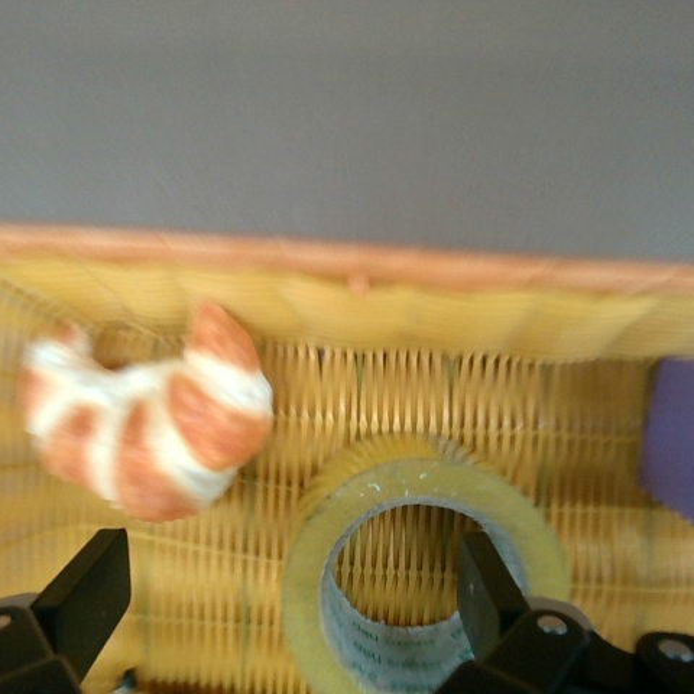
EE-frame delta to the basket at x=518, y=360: Right by 10cm, then up by 5cm, then forward by 9cm
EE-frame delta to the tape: Right by 2cm, then down by 6cm, then forward by 5cm
